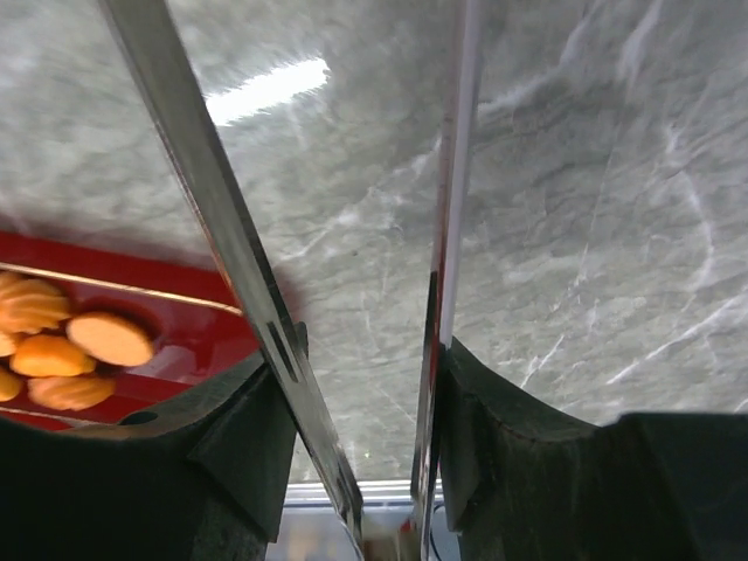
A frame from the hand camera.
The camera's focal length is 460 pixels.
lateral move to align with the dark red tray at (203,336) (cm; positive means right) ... -8.8
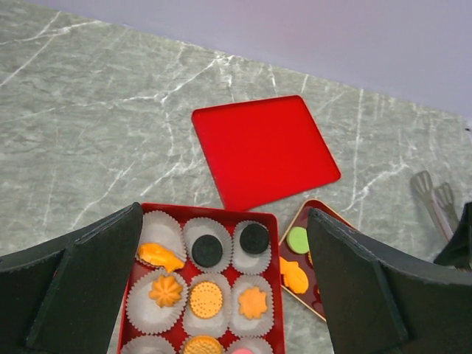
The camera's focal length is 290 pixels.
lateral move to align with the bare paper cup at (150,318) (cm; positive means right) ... -10.4
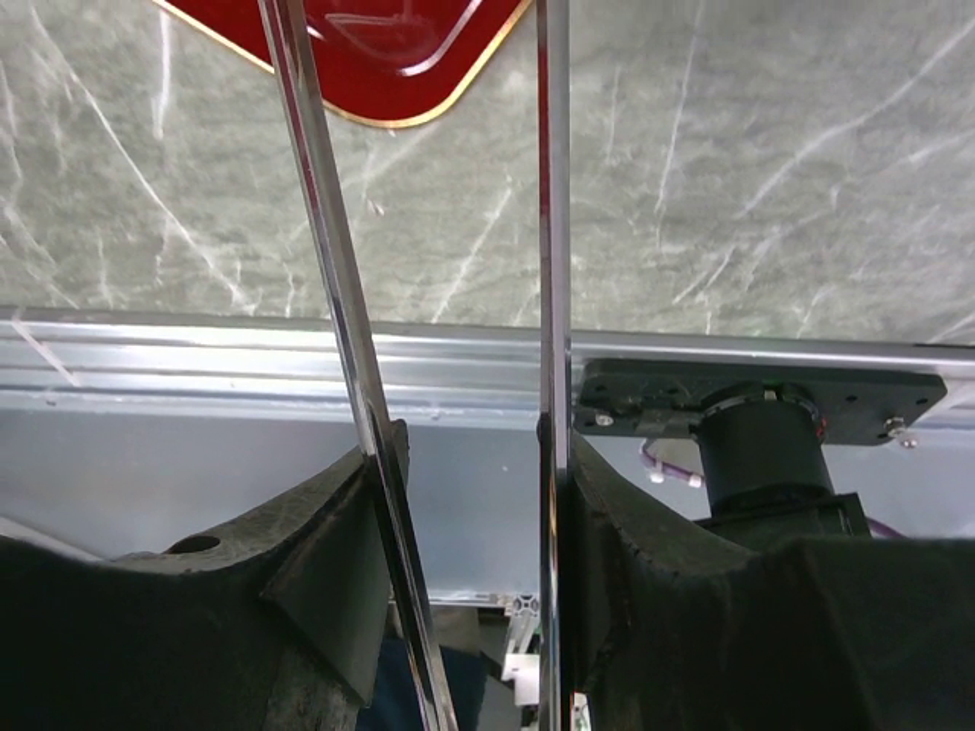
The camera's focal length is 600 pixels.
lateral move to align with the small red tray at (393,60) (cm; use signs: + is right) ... -2.9
